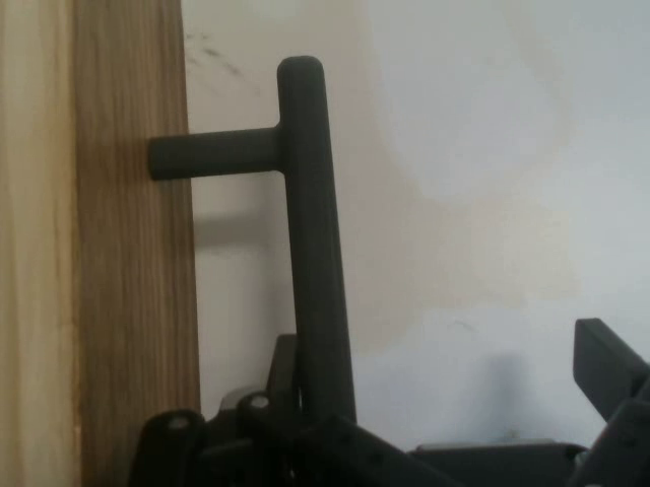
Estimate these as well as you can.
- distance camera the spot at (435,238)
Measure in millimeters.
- approximately 248 mm
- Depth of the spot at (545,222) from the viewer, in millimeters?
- approximately 247 mm
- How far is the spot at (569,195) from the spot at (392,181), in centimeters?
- approximately 7.1 cm
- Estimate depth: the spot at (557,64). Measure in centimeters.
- approximately 26.0 cm
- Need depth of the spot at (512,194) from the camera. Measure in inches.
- approximately 9.8 in
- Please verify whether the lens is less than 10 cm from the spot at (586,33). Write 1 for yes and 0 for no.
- 0
